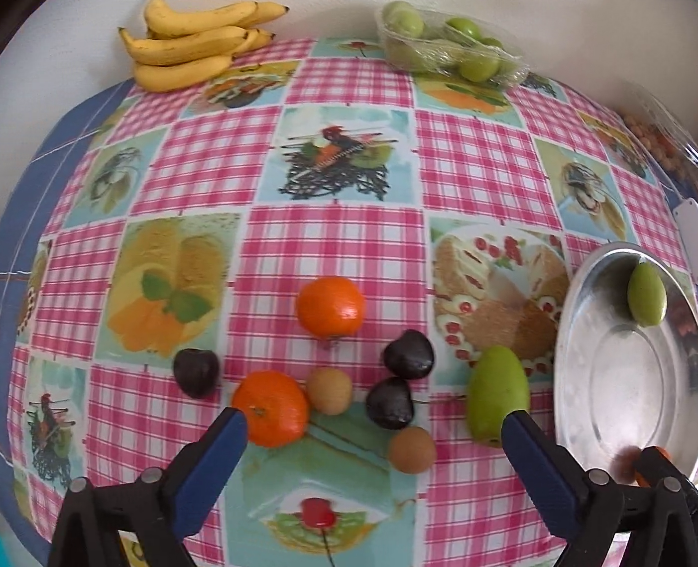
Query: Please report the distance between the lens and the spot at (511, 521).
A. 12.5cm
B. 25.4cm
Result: A
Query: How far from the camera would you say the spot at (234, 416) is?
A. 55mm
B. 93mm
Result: B
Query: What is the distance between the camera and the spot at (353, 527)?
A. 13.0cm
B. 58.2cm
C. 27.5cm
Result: A
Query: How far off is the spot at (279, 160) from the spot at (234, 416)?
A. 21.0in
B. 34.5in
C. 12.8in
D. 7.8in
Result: D
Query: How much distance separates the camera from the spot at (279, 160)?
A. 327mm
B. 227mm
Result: B
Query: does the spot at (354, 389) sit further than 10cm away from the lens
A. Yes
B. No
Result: A
